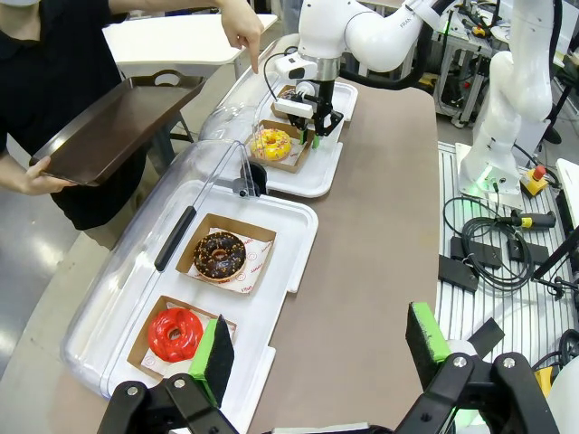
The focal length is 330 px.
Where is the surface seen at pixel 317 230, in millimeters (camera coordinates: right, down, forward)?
(56, 16, 625)

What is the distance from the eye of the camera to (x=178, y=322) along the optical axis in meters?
0.477

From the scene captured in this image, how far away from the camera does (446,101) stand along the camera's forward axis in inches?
89.03

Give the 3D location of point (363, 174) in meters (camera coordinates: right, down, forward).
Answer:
(0.166, -0.107, 0.715)

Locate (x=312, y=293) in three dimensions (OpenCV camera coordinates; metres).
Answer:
(0.040, 0.121, 0.547)

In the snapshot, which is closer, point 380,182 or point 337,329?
point 337,329

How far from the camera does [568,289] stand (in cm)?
66.4

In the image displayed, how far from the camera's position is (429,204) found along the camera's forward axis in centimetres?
66.4

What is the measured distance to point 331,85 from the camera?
23.38 inches

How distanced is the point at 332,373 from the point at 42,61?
28.09 inches

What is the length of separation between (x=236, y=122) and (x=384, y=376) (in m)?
0.479

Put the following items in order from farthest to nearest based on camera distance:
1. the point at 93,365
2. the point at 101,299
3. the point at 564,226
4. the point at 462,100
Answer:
the point at 462,100, the point at 564,226, the point at 101,299, the point at 93,365

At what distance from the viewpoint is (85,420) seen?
1.307ft

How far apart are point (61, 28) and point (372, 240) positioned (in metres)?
0.712

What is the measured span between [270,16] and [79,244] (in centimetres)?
158.3

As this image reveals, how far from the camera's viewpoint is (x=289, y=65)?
1.852ft

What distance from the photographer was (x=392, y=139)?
0.789 m

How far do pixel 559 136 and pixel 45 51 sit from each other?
11.365ft

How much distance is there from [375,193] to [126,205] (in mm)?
579

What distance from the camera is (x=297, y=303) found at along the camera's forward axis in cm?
53.6

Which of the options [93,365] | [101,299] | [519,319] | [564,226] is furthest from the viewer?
[564,226]

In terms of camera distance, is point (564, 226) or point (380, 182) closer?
point (380, 182)

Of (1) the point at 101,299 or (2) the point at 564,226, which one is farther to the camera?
(2) the point at 564,226
